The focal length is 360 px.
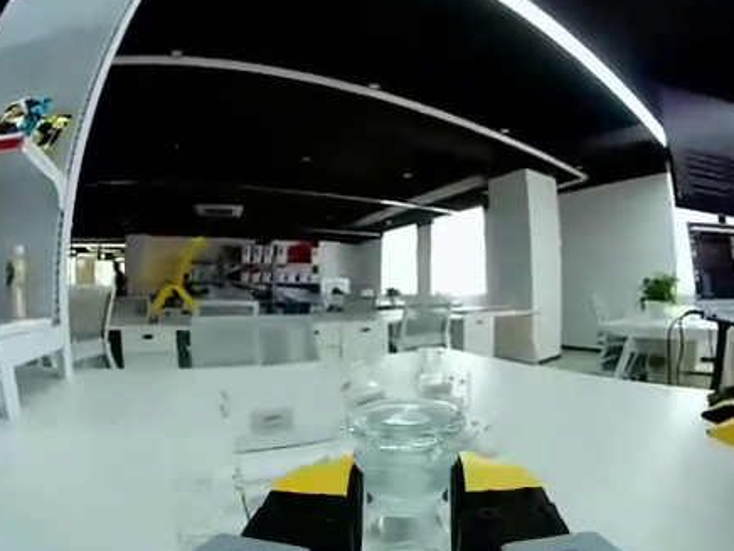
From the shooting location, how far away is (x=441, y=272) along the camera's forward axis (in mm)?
5655

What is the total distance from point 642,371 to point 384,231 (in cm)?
480.9

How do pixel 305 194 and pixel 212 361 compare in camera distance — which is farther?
pixel 305 194

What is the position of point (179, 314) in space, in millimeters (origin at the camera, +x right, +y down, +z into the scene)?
(-1559, 308, 2643)

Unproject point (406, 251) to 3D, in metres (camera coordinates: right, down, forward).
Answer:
(0.659, -0.395, 5.936)

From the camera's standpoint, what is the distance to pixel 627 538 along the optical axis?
194mm

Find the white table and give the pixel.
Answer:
(74, 496)

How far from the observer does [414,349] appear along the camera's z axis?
2.821 m

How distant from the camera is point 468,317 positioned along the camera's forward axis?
3.170 metres

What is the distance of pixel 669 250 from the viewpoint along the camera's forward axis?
3.383 m

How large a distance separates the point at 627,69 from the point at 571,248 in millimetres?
3286

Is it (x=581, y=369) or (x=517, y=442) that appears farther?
(x=581, y=369)

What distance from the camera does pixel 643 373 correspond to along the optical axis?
1837mm

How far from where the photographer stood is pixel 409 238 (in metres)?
5.918

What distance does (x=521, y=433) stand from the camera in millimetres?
502

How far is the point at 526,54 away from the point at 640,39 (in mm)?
1006

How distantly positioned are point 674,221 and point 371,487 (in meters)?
5.124

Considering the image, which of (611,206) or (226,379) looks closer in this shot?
(226,379)
